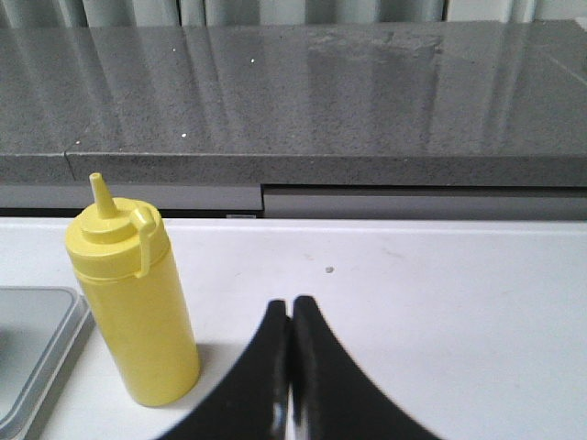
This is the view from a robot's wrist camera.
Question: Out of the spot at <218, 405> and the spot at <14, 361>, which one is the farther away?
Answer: spot at <14, 361>

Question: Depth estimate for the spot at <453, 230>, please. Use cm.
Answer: 53.4

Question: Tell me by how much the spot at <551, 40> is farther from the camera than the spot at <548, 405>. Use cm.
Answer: 48.2

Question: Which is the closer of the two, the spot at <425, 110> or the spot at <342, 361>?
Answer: spot at <342, 361>

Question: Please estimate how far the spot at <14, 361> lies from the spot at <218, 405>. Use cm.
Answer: 37.1

